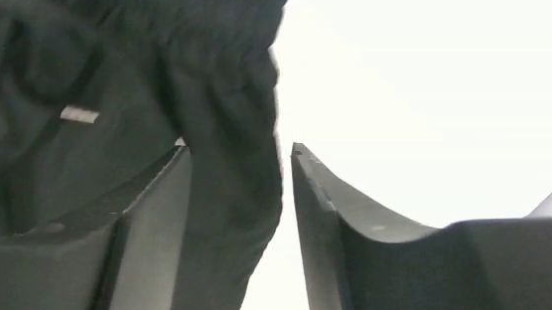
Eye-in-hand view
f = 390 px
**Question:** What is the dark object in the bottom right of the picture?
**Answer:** It looks like one of the gripper's fingers.

**Question:** how far is the spot located at (34, 60) in front of gripper along the direction its pointing
**Answer:** around 5.3 centimeters

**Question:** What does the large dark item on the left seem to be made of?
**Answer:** Fabric.

**Question:** sideways move needed to align with the spot located at (34, 60)?
**Answer:** 9.8 centimeters left

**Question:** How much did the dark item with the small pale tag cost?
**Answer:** Can't tell from the photo.

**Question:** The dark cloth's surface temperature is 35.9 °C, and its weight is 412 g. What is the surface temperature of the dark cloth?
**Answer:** The dark cloth's surface temperature is 35.9 °C.

